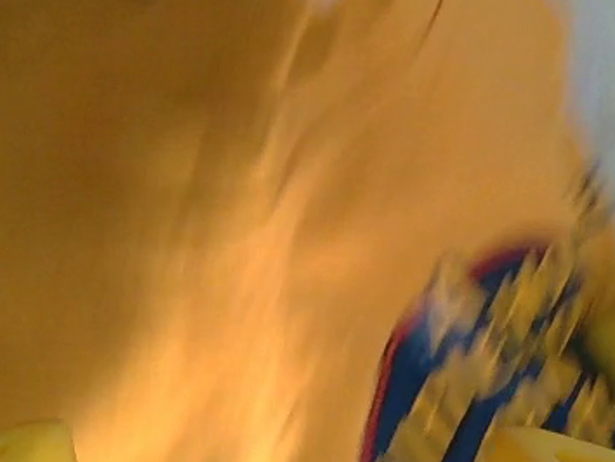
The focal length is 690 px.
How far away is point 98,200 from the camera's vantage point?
13.9 centimetres

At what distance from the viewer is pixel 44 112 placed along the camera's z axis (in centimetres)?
13.6

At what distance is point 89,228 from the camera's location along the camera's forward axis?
13.8cm

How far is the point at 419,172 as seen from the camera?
19.7 centimetres

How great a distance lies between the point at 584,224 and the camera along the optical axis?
0.265 m

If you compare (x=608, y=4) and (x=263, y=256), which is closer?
(x=263, y=256)

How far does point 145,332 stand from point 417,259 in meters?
0.090

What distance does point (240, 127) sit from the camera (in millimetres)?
151

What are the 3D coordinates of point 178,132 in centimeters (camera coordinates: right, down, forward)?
(-2.8, -2.1, 14.6)

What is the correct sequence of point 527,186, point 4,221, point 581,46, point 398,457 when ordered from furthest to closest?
point 581,46 > point 527,186 > point 398,457 > point 4,221

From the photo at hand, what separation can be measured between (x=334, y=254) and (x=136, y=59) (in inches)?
2.83

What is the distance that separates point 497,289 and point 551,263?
0.034 meters

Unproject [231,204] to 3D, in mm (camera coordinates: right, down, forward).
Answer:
(-17, -6, 151)

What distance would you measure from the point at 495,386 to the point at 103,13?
0.169 m

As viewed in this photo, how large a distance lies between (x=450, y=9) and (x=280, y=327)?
0.106m

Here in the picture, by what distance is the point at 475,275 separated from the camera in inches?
8.53

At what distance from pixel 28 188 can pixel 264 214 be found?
53 mm

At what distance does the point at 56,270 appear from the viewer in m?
0.136

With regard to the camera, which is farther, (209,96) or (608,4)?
(608,4)

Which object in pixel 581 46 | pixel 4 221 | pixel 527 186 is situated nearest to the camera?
pixel 4 221

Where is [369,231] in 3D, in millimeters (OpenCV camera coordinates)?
(17, 0, 188)

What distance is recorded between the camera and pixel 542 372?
25.1 centimetres

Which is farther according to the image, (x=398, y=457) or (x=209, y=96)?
(x=398, y=457)
